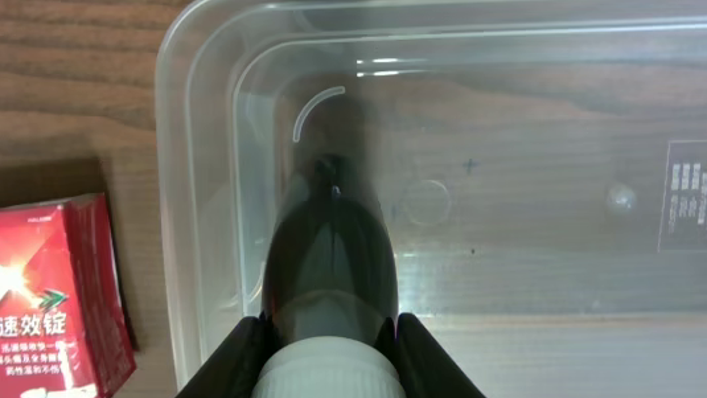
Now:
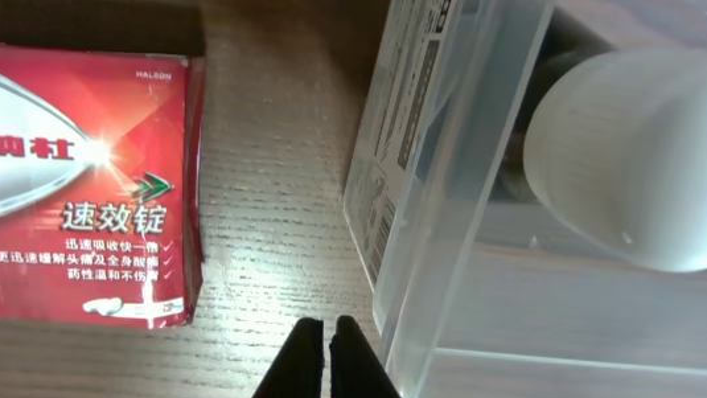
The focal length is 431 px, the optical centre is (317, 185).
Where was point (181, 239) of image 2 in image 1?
[84, 336]
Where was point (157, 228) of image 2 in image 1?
[61, 329]
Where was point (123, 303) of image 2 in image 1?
[47, 392]
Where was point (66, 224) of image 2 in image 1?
[0, 333]
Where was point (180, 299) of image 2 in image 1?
[92, 385]
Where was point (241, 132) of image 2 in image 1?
[146, 242]
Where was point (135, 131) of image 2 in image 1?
[33, 260]
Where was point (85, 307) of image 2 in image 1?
[22, 397]
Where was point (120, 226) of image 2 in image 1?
[35, 331]
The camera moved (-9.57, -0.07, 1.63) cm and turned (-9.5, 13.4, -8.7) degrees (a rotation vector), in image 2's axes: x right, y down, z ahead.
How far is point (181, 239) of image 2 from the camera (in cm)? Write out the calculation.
In image 1: (84, 336)
Lens distortion: small
With the camera's turn undone = (84, 336) rotated by (9.5, -13.4, 8.7) degrees = (-73, 230)
Disparity in x = -73 - 181 = -254 px
Pixels from centre = -73 - 317 = -390 px
Depth = (focal length × move right - pixels from centre × move ahead) / disparity = (431 × (-9.57) - (-390) × 1.63) / (-254) = (-4124.67 - (-635.7)) / (-254) = -3488.97 / (-254) = 13.7 cm
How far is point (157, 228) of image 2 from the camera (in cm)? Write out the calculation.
In image 1: (61, 329)
Lens distortion: small
With the camera's turn undone = (61, 329) rotated by (9.5, -13.4, 8.7) degrees = (-104, 219)
Disparity in x = -104 - 157 = -261 px
Pixels from centre = -104 - 317 = -421 px
Depth = (focal length × move right - pixels from centre × move ahead) / disparity = (431 × (-9.57) - (-421) × 1.63) / (-261) = (-4124.67 - (-686.23)) / (-261) = -3438.44 / (-261) = 13.2 cm
